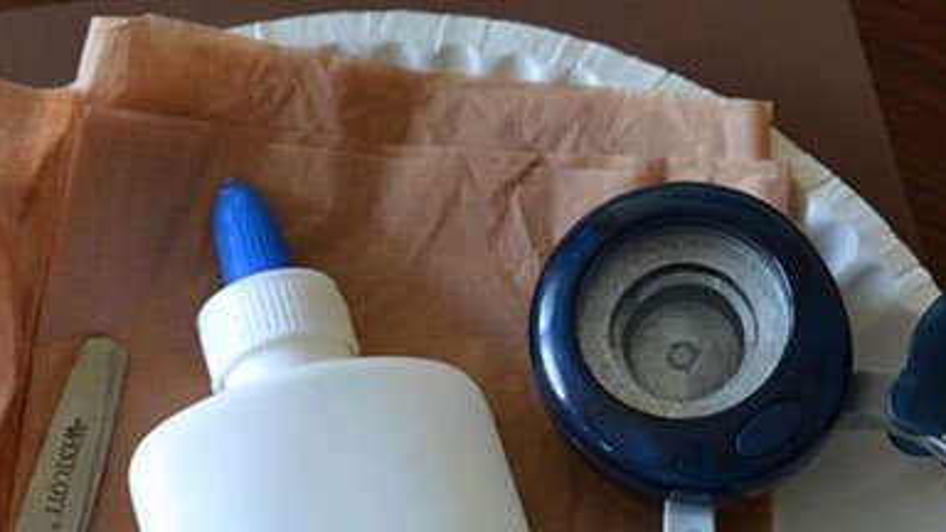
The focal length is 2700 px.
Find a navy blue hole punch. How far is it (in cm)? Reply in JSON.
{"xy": [747, 410], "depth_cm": 47.5}
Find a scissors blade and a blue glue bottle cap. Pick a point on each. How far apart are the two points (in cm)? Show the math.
Scissors blade: pixel (67, 471), depth ~ 48.6 cm
Blue glue bottle cap: pixel (264, 299), depth ~ 47.4 cm
Gap in the image plane ~ 4.7 cm
Depth gap = 48.6 - 47.4 = 1.2 cm
Straight-line distance = sqrt(gap in the image plane**2 + depth gap**2) = sqrt(4.7**2 + 1.2**2) = 4.9 cm
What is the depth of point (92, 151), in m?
0.498
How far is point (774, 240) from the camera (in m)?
0.484
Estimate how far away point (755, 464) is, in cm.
47.5
